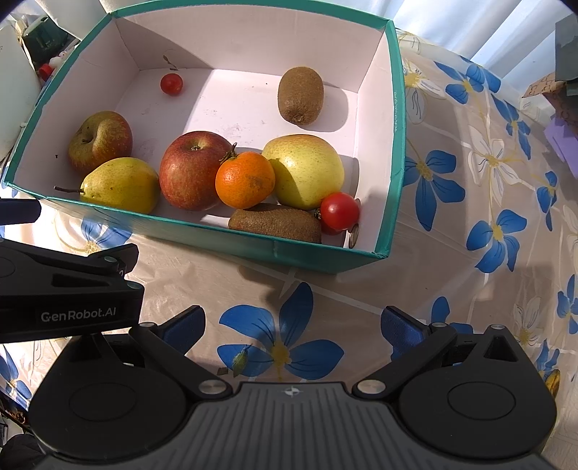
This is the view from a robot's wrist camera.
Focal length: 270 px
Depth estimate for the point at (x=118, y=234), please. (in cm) 22 cm
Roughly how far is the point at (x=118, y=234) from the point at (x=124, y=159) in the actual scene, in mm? 80 mm
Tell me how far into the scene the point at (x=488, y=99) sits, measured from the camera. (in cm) 28 cm
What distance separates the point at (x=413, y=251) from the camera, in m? 0.23 m
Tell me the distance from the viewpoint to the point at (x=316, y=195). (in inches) 8 in
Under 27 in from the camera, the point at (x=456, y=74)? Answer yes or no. Yes
